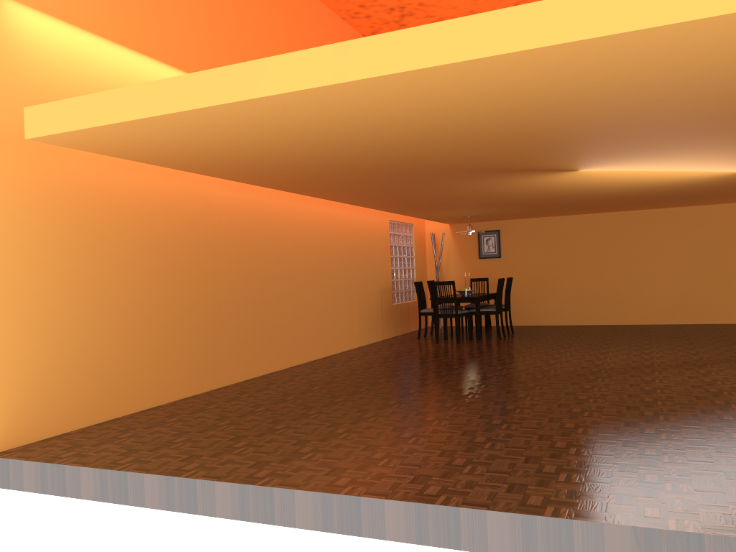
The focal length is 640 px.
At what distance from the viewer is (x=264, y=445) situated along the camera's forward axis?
3.51 meters

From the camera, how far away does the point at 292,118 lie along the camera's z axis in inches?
126

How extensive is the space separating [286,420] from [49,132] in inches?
85.7

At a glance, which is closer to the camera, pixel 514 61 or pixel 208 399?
pixel 514 61

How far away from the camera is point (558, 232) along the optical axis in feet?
32.8

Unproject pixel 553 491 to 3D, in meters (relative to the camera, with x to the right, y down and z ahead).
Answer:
(0.76, 0.88, 2.60)

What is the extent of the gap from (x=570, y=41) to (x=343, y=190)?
3750 mm

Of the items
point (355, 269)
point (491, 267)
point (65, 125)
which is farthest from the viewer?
point (491, 267)

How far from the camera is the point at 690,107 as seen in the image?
3319 mm

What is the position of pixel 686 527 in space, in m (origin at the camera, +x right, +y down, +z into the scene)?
(1.09, 0.86, 2.19)

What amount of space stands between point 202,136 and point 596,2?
6.97ft

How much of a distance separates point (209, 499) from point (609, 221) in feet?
27.2

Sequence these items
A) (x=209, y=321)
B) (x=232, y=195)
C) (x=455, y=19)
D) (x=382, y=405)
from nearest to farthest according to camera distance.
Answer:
(x=455, y=19)
(x=382, y=405)
(x=209, y=321)
(x=232, y=195)

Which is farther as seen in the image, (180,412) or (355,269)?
(355,269)

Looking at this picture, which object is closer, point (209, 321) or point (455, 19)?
point (455, 19)

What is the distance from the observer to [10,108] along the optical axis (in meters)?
3.77

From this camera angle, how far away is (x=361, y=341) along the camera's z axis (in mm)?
8277

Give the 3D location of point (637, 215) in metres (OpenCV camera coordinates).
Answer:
(4.04, -0.91, 9.55)

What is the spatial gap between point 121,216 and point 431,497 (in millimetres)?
3108

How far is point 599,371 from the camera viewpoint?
5508mm

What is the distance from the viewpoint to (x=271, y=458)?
3.26m

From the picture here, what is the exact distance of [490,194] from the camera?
22.1 feet

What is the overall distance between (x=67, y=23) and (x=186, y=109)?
6.19ft
